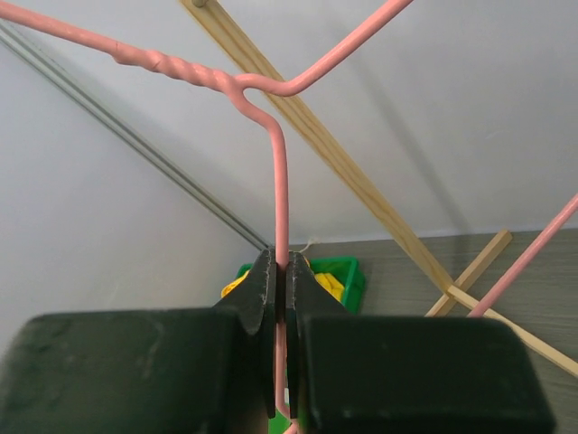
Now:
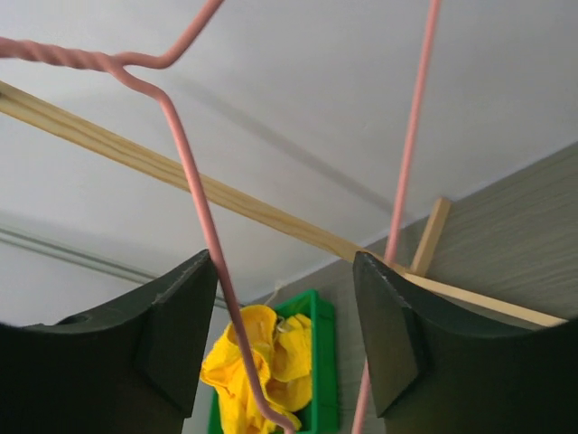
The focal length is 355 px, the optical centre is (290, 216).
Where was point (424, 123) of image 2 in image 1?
[543, 155]
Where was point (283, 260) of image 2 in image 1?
[329, 221]
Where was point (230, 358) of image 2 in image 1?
hidden
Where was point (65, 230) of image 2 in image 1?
[144, 118]
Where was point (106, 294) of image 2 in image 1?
[156, 190]
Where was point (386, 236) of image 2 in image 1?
[439, 236]
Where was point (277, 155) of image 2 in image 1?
[389, 129]
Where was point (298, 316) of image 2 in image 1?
[328, 275]
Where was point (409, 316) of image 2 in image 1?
on the gripper
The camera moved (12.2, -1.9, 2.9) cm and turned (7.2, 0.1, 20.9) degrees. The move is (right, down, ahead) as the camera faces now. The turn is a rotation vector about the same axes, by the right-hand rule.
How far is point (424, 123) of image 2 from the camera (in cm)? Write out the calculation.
Match in image 1: (543, 155)
Lens distortion: small
Without the rotation = (543, 155) rotated by (-7.2, -0.1, -20.9) degrees = (506, 116)
Parallax in x = 506 - 424 = 82 px
Pixels from centre = 506 - 290 = 216 px
Depth = (focal length · move right - pixels from centre · move ahead) / parallax = (355 · 12.2 - 216 · 2.9) / 82 = (4331 - 626.4) / 82 = 3704.6 / 82 = 45.2 cm
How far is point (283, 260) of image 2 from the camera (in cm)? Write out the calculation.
Match in image 1: (329, 221)
Lens distortion: small
Without the rotation = (329, 221) rotated by (-7.2, -0.1, -20.9) degrees = (336, 251)
Parallax in x = 336 - 283 = 53 px
Pixels from centre = 336 - 290 = 46 px
Depth = (focal length · move right - pixels from centre · move ahead) / parallax = (355 · 12.2 - 46 · 2.9) / 53 = (4331 - 133.4) / 53 = 4197.6 / 53 = 79.2 cm
